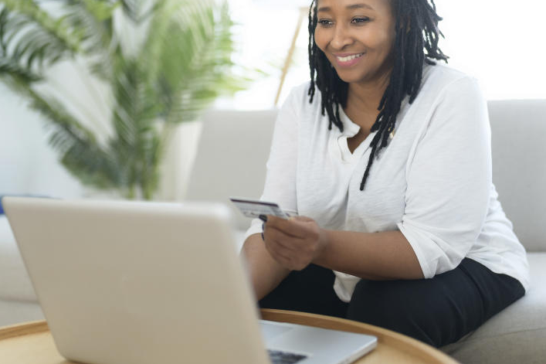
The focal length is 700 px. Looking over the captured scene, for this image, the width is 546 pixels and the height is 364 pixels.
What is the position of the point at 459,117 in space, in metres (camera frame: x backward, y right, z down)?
(-1.16, 0.31, -0.11)

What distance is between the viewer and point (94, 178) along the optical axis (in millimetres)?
3278

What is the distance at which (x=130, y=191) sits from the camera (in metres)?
3.33

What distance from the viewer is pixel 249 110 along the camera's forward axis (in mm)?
2143

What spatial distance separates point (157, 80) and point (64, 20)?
1.60 feet

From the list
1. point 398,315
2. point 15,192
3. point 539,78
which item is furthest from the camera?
point 15,192

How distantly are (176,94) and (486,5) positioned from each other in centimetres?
139

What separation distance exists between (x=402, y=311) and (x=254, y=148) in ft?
3.35

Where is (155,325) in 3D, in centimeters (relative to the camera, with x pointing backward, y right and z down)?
(-74, -12, 15)

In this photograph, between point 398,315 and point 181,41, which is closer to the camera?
point 398,315

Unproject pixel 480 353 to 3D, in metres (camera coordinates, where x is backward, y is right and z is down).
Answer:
(-1.24, 0.36, 0.30)

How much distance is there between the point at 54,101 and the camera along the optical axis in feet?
10.5

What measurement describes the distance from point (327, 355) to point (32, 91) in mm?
2567

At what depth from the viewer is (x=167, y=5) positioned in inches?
129

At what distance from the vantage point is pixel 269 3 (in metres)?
2.44

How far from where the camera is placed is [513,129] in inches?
67.6

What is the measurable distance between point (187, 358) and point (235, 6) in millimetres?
2932

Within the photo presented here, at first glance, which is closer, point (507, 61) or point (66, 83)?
point (507, 61)

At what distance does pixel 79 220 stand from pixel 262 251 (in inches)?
22.6

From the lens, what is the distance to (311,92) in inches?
55.1

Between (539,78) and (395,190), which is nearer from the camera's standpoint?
(395,190)

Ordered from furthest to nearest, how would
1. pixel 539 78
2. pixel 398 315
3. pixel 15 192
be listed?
pixel 15 192 → pixel 539 78 → pixel 398 315

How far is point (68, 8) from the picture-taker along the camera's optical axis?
3.10 metres
